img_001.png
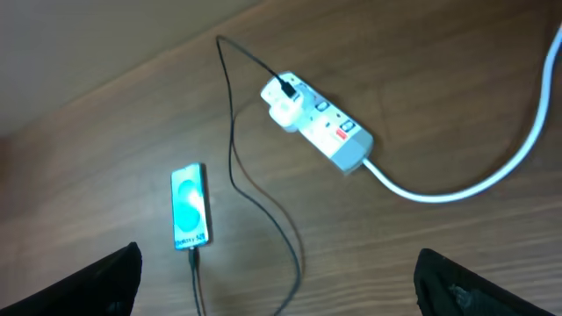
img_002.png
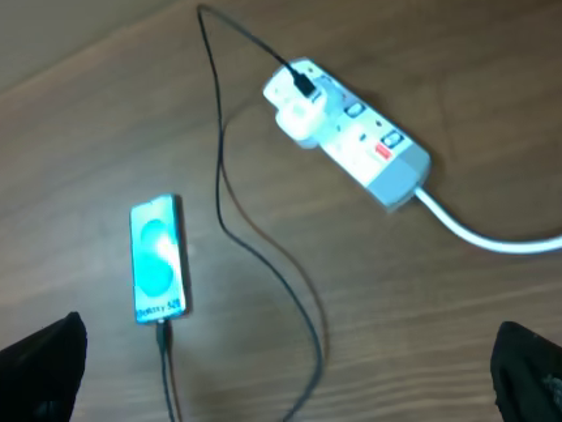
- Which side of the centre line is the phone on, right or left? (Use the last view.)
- Left
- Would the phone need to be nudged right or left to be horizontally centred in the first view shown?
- Right
